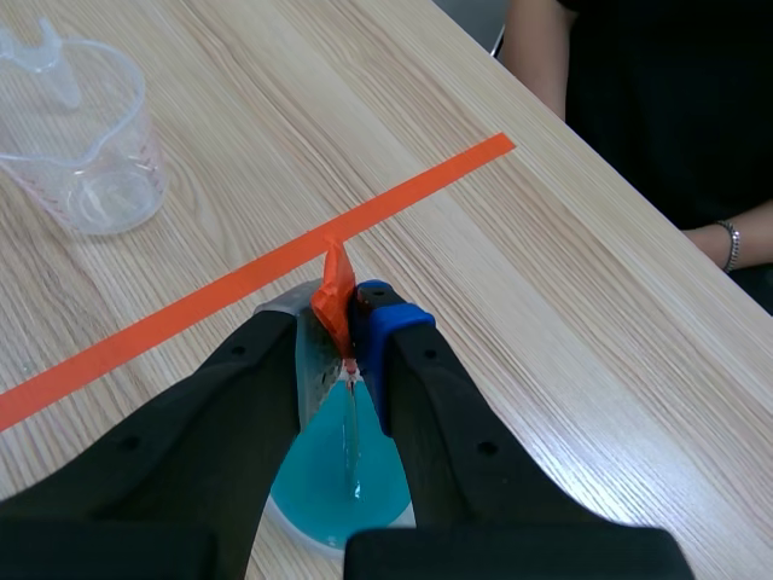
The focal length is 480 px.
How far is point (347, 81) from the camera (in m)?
0.41
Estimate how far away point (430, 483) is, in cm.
7.5
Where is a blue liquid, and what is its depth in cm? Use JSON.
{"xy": [309, 492], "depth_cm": 24.7}
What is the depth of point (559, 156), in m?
0.41
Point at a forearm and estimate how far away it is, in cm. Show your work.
Position in the image: (535, 48)
Endpoints: (501, 53), (568, 60)
Size in pixels = √((568 - 501)² + (60 - 53)²) = 67 px
Physical size ≈ 8.1 cm
Depth = focal length × physical size / size in pixels = 480 × 8.1 / 67 = 58.0 cm
